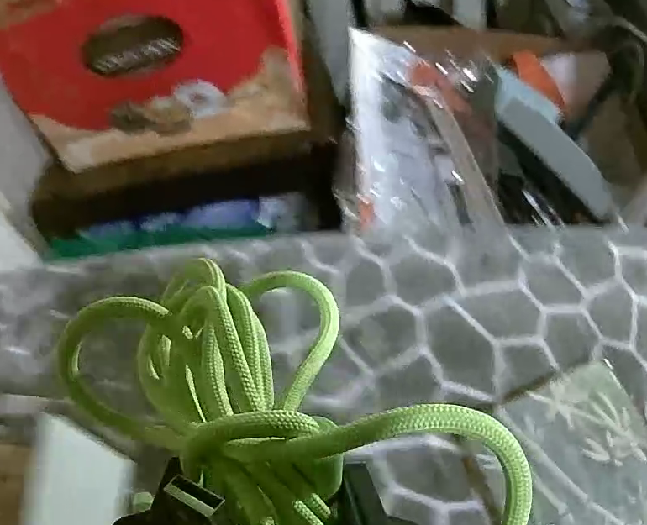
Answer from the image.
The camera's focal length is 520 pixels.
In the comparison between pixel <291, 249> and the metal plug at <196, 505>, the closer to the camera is the metal plug at <196, 505>.
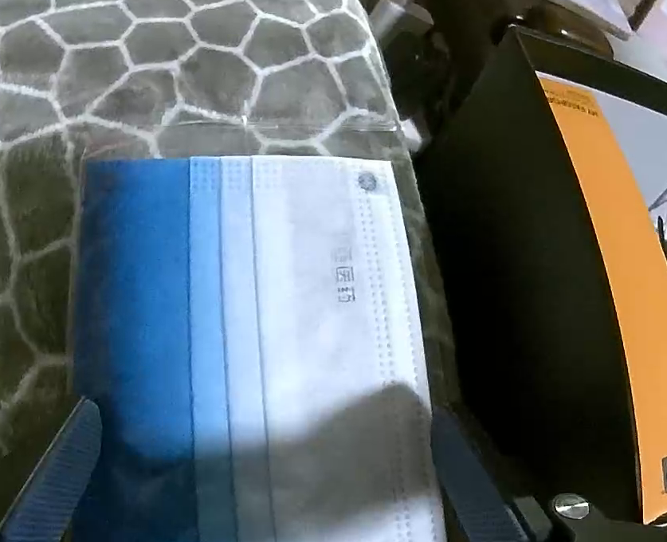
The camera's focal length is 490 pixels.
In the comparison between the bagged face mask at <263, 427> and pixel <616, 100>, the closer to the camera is the bagged face mask at <263, 427>.
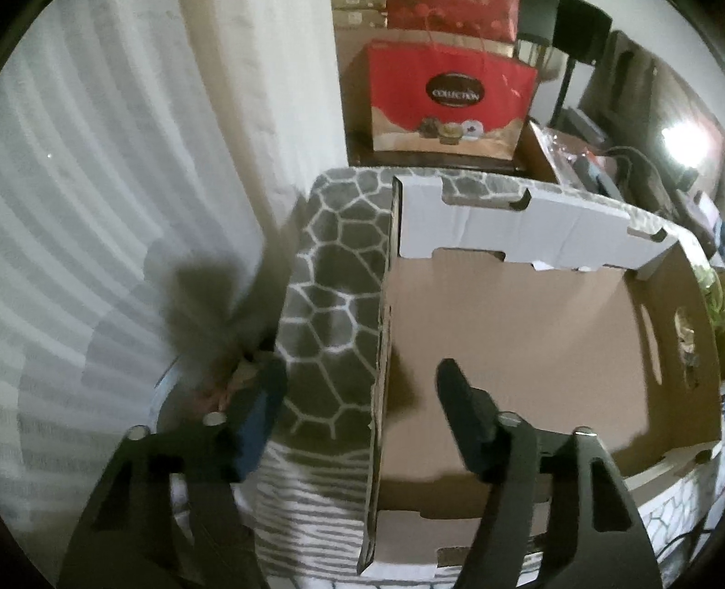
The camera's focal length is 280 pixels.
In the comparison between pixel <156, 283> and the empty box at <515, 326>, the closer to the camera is the empty box at <515, 326>.
